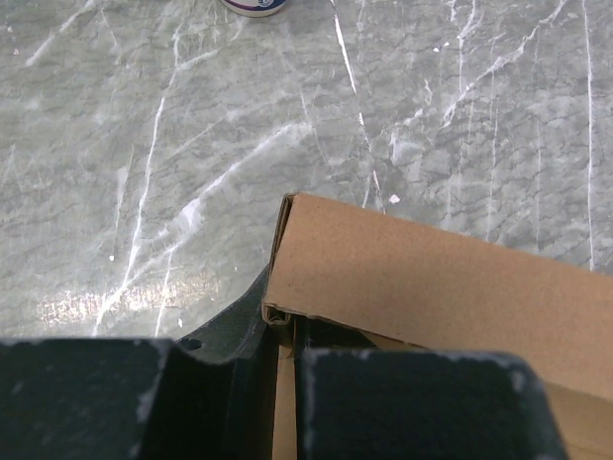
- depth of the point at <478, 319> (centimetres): 8
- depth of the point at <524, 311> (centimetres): 8
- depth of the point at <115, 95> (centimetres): 23
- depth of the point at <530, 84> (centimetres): 28
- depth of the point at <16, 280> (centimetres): 19
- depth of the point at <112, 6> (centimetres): 24
